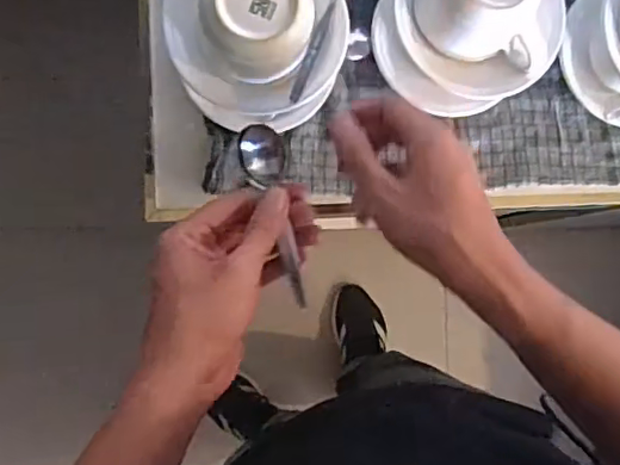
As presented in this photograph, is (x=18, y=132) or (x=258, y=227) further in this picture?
(x=18, y=132)

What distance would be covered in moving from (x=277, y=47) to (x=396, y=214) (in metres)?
0.16

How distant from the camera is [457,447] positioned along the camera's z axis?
47.9 centimetres

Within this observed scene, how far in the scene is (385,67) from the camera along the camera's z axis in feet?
1.97

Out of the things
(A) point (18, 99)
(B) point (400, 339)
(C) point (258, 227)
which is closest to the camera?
(C) point (258, 227)

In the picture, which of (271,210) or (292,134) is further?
(292,134)

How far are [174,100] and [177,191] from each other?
3.19 inches

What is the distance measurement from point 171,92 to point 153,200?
98mm

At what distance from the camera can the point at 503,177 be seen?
0.62m

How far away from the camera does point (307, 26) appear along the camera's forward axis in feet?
1.59

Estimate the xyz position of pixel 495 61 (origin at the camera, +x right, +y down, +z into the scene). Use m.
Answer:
(0.151, -0.140, 0.540)

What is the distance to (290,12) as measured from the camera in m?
0.46

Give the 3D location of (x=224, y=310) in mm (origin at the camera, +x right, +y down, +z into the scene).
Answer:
(-51, 47, 407)

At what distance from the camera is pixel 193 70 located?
1.688 ft

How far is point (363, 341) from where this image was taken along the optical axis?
145.0cm

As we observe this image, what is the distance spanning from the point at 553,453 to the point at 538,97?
33.9cm

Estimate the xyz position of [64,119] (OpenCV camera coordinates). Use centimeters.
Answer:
(-59.1, -27.2, 163.9)

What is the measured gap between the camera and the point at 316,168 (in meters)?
0.61

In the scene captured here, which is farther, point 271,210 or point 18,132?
point 18,132

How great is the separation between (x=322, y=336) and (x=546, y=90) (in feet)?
3.10

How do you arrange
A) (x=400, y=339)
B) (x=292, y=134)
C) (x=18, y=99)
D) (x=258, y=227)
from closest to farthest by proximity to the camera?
(x=258, y=227)
(x=292, y=134)
(x=400, y=339)
(x=18, y=99)

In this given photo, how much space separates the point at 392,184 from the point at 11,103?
4.760ft

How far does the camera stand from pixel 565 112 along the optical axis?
629 millimetres
